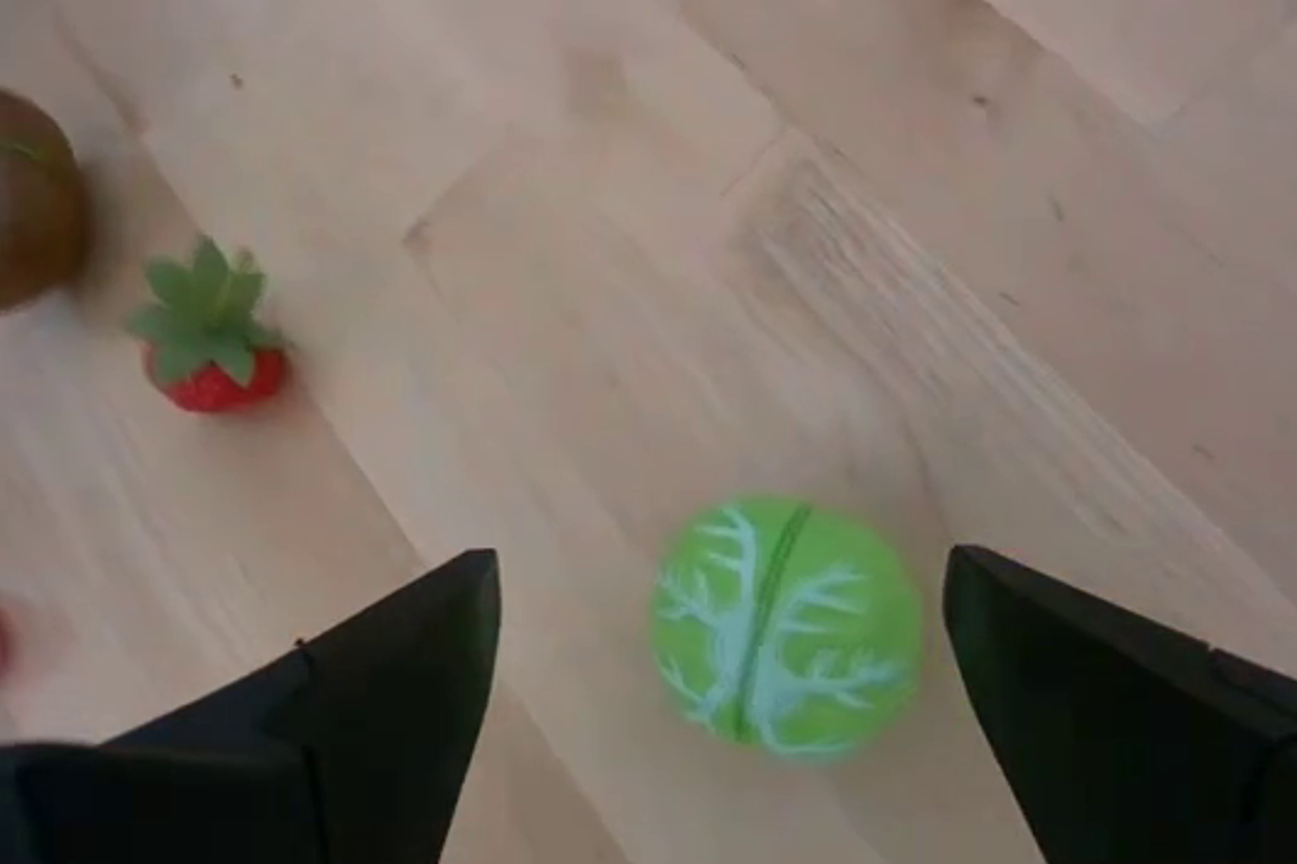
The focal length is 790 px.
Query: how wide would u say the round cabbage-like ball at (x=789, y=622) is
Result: 4.9cm
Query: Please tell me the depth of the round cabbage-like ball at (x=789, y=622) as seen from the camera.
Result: 13.6cm
